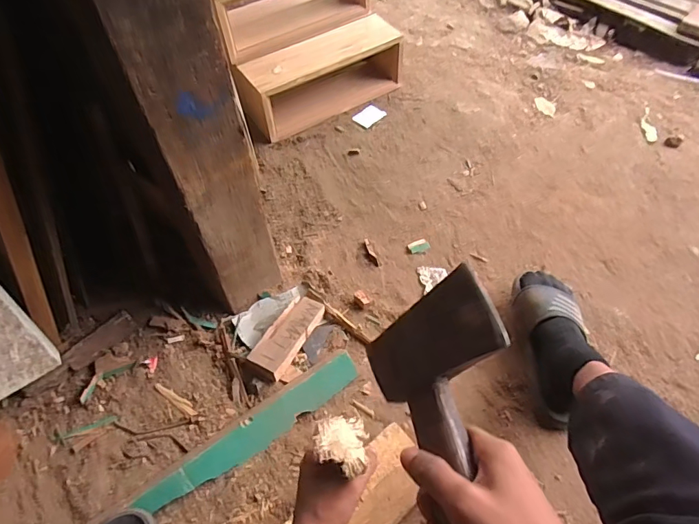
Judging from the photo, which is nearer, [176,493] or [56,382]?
[176,493]

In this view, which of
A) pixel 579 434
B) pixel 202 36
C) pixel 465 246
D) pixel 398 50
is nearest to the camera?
pixel 202 36

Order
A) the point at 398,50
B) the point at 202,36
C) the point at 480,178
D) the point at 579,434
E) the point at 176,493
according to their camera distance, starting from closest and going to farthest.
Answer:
the point at 202,36
the point at 579,434
the point at 176,493
the point at 480,178
the point at 398,50

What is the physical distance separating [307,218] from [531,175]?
526 millimetres

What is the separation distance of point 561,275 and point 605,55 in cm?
91.8

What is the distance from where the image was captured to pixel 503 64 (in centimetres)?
137.0

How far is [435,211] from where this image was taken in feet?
3.288

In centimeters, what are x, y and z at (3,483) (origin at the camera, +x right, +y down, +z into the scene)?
(-50.7, 32.4, 67.3)

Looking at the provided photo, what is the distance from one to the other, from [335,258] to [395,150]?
1.177 ft

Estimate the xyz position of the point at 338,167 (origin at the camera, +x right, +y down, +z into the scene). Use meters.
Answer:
(-0.027, -0.228, 1.108)

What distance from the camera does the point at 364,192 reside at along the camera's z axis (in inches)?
41.42

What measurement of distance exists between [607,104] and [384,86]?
59.8 cm

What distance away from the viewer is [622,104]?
1222mm

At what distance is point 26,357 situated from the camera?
67.9 cm

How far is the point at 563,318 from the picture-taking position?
73.0 cm

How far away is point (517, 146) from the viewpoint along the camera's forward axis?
3.667ft

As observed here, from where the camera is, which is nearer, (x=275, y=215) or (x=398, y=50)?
(x=275, y=215)

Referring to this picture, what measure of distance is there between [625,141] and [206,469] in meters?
1.154

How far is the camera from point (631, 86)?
1.283 metres

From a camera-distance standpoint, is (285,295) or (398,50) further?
(398,50)

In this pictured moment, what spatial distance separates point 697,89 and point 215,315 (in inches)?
54.62

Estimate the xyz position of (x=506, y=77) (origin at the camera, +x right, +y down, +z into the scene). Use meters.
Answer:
(0.457, -0.537, 1.338)

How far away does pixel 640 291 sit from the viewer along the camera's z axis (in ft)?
2.797
